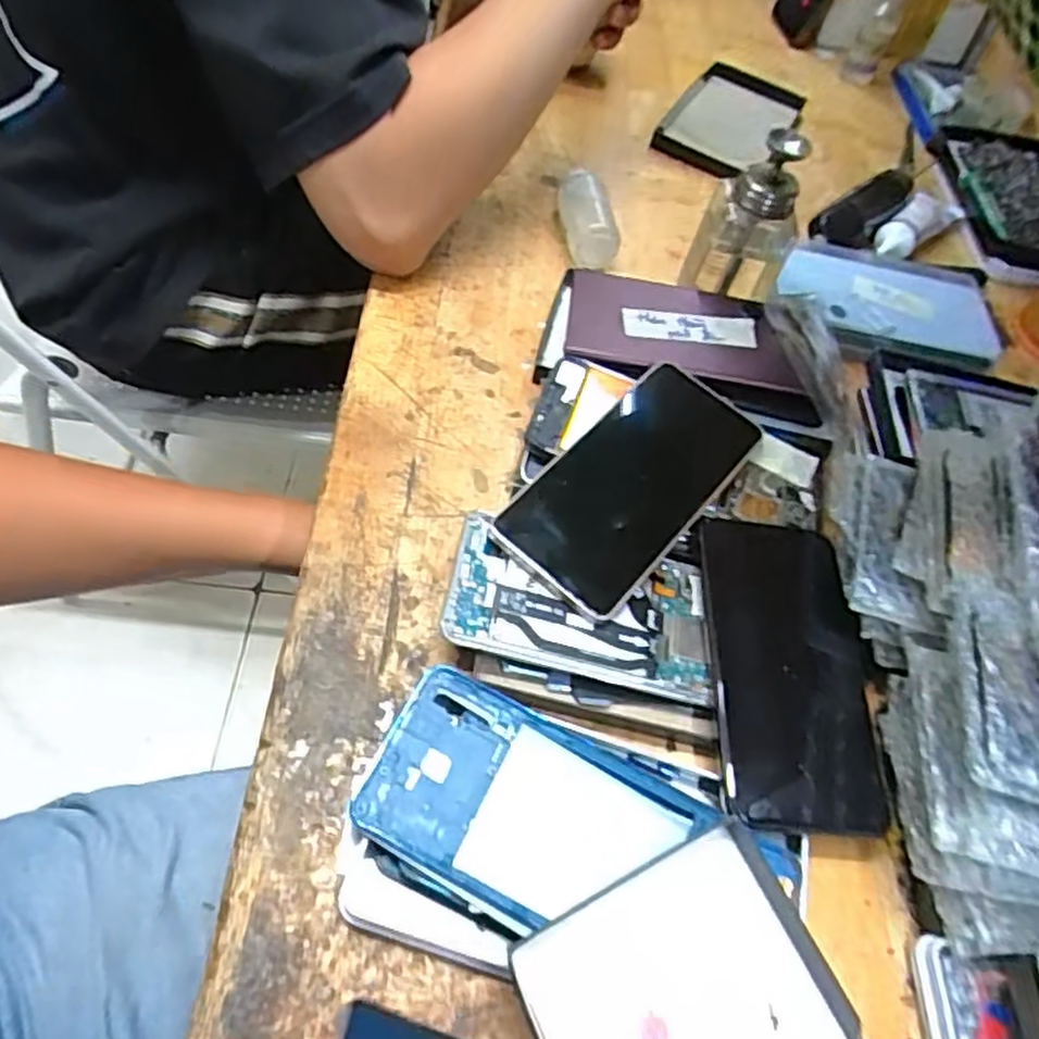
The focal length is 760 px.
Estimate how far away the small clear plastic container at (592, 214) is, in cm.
55.7
